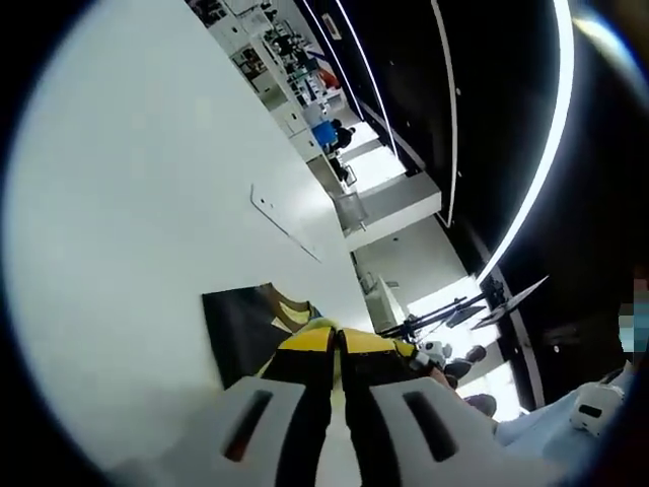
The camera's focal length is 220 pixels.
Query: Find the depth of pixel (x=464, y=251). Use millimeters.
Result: I'd estimate 4424 mm.
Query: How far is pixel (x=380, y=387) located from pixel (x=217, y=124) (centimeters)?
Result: 44.8 cm
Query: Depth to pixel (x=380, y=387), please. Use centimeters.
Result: Looks like 6.1 cm.
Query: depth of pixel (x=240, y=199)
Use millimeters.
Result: Somewhere near 325 mm.
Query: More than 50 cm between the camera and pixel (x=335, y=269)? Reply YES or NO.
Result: YES
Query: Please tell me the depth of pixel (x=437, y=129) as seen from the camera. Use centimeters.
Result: Maybe 299.1 cm.
